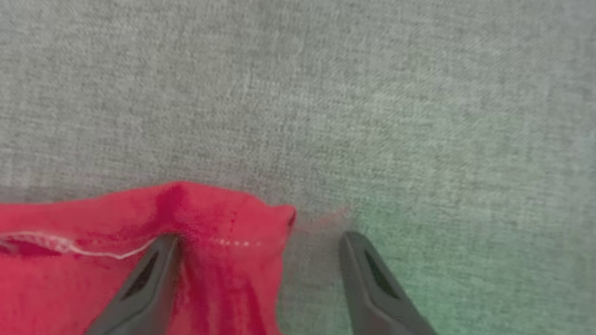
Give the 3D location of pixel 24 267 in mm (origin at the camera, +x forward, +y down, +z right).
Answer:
(87, 24, -65)

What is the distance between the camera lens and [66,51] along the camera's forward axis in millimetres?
100

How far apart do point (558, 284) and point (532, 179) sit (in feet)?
0.09

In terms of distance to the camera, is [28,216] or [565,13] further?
[565,13]

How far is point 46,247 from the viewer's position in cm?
8.8

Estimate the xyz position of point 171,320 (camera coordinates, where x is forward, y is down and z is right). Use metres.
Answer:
(0.090, 0.036, -0.030)

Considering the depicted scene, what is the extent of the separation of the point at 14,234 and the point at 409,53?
113 mm

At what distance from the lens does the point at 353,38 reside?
113mm

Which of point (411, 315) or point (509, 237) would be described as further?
point (509, 237)

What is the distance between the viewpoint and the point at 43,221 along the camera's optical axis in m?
0.09

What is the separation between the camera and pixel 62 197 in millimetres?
95

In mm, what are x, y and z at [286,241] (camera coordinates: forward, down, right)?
(101, 19, -3)

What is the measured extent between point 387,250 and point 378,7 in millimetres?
67

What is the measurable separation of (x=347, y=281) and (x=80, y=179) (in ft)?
0.24

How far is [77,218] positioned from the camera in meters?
0.09

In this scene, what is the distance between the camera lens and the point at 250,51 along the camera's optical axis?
0.353ft

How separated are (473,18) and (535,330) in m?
0.09

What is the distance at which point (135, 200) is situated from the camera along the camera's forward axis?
3.67 inches

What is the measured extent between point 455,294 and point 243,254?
5.6 centimetres

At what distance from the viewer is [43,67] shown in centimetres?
9.9
